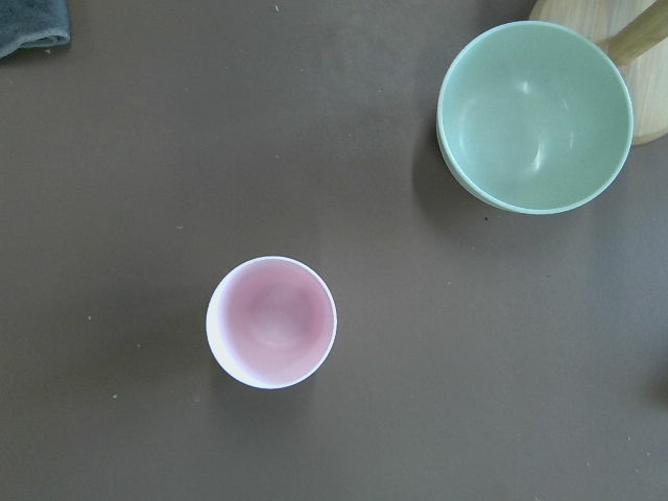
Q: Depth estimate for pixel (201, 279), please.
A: 363 millimetres
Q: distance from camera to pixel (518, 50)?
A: 343 millimetres
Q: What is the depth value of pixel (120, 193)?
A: 365 millimetres
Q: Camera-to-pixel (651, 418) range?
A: 368 millimetres
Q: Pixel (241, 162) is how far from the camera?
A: 371 millimetres
